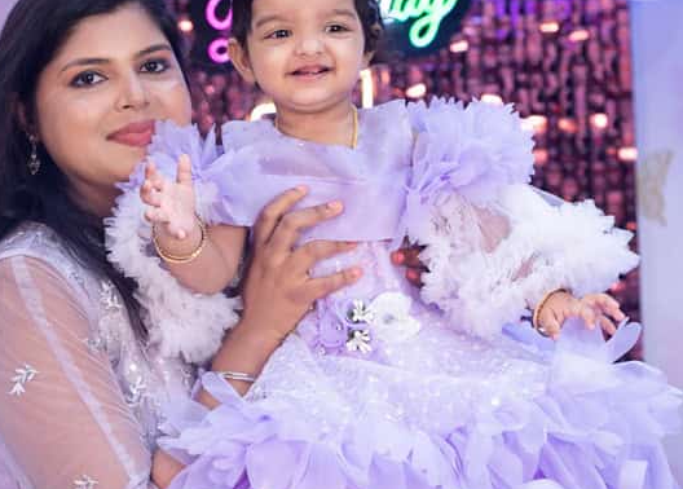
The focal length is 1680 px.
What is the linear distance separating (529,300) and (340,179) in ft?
1.02

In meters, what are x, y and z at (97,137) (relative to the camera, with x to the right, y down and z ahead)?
(-0.33, -0.15, 2.31)

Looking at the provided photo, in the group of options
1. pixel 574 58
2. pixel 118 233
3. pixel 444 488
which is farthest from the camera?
pixel 574 58

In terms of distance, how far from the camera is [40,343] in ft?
6.65

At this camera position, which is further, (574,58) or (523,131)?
(574,58)

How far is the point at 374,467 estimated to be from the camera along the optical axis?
188 cm

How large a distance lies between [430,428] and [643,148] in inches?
95.0

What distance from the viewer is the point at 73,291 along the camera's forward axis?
6.89 ft

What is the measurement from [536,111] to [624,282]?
48cm

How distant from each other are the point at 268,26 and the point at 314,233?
1.04 feet

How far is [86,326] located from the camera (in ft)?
6.84

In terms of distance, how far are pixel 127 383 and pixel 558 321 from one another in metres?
0.56

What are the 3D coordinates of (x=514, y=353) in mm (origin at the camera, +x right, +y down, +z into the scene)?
(220, 140, 2143)

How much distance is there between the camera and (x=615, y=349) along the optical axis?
83.2 inches

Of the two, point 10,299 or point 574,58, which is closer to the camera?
point 10,299

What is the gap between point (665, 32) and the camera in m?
4.25

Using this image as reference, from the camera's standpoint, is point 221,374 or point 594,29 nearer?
point 221,374

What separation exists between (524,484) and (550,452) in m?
0.06

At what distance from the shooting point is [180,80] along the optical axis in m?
2.43

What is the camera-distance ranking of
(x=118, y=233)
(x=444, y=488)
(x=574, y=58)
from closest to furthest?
1. (x=444, y=488)
2. (x=118, y=233)
3. (x=574, y=58)

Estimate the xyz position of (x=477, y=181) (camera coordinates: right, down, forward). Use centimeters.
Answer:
(18, -8, 227)

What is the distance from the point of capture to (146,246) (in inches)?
86.3

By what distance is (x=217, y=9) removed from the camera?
13.8ft
